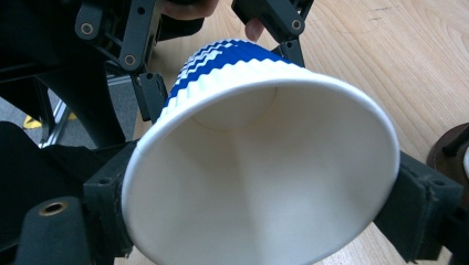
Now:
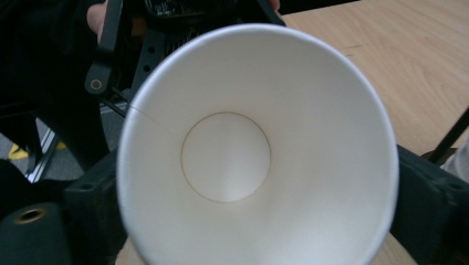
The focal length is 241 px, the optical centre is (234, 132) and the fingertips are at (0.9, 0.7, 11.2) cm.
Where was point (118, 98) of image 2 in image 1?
[115, 47]
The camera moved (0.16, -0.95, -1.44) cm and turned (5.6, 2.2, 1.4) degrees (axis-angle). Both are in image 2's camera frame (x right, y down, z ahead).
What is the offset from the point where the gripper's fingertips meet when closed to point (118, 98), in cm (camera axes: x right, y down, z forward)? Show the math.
Same point in image 1: (115, 47)
Lens distortion: small
Corrected for the turn = (115, 47) rotated by (-5.6, -2.2, -1.4) degrees = (105, 74)
Shift in y = 74 − 98 = -24 px
Pixels from centre = 74 − 132 = -58 px
Depth = (focal length × move down − pixels from centre × move ahead) ÷ shift = (241 × (-0.95) − (-58) × (-1.44)) ÷ (-24) = (-228.95 − 83.52) ÷ (-24) = -312.47 ÷ (-24) = 13.0 cm
Right of the camera = (x − centre x) × depth ÷ focal length = (118 − 234) × 13.0 ÷ 241 = -6.3 cm
Down from the camera = (y − centre y) × depth ÷ focal length = (98 − 132) × 13.0 ÷ 241 = -1.8 cm
Offset = (right, down, depth) − fingertips = (-6.3, -1.8, 13.0) − (0.9, 0.7, 11.2) = (-7.2, -2.5, 1.8) cm
Is that point where the fingertips would close? no
